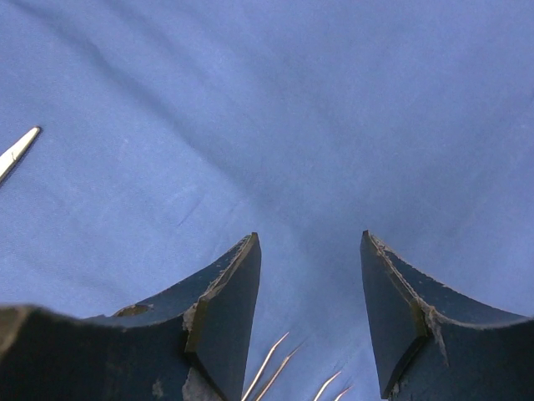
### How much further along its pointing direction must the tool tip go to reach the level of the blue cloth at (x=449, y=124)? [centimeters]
around 10.2 cm

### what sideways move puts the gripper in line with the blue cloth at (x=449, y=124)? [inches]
right: 3.5 in

